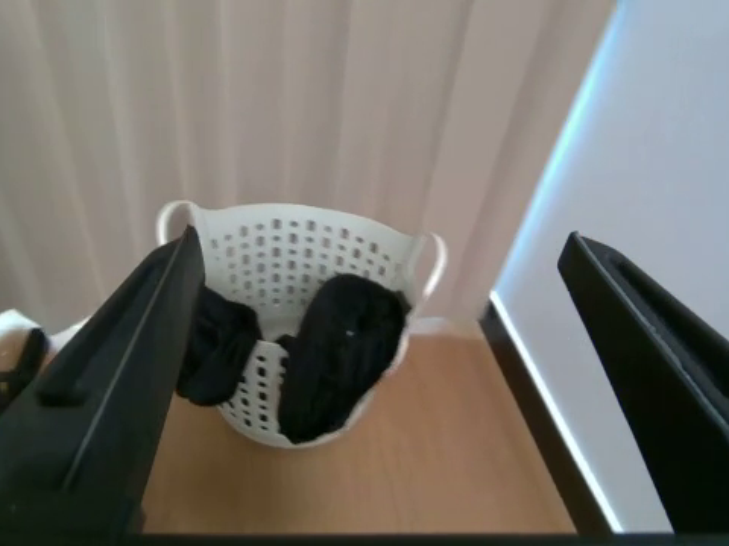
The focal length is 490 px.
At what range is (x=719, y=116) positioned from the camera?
0.652 meters

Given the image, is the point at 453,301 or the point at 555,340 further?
the point at 453,301

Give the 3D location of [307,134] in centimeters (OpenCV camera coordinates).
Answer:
(-10.1, -24.4, 86.9)

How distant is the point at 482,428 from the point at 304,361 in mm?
534

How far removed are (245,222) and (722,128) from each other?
761 millimetres

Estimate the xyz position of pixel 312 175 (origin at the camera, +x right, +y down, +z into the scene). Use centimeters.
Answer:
(-10.0, -18.4, 93.3)

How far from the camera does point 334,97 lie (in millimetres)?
823

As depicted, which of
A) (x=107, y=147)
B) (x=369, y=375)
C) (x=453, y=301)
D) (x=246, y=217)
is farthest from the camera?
(x=453, y=301)

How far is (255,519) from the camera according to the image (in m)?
0.837

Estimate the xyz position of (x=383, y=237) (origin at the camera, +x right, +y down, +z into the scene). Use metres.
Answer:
(0.035, -0.069, 0.966)

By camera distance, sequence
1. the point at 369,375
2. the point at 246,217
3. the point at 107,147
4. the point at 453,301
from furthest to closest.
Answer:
the point at 453,301
the point at 246,217
the point at 107,147
the point at 369,375

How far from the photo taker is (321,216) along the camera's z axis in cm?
99.8

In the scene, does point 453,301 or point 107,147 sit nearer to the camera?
point 107,147

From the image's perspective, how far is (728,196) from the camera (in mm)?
639

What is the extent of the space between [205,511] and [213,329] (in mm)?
356

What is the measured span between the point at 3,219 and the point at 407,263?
0.712 m

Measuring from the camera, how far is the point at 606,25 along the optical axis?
788mm

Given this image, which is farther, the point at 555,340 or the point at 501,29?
the point at 555,340

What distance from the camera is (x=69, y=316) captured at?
1.039 metres

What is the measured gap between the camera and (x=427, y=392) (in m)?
1.098

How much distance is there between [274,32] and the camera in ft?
2.413

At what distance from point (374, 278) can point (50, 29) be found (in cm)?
67.5

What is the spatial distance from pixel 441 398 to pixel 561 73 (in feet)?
2.224
